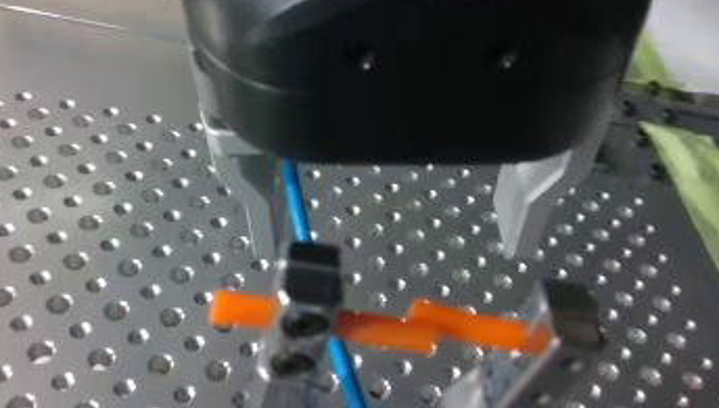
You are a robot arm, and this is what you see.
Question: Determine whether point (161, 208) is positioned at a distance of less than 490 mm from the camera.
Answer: Yes.

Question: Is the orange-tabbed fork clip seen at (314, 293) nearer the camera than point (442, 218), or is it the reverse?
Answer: The orange-tabbed fork clip seen at (314, 293) is closest.

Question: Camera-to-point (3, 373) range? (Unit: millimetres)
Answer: Point (3, 373) sits about 211 mm away.

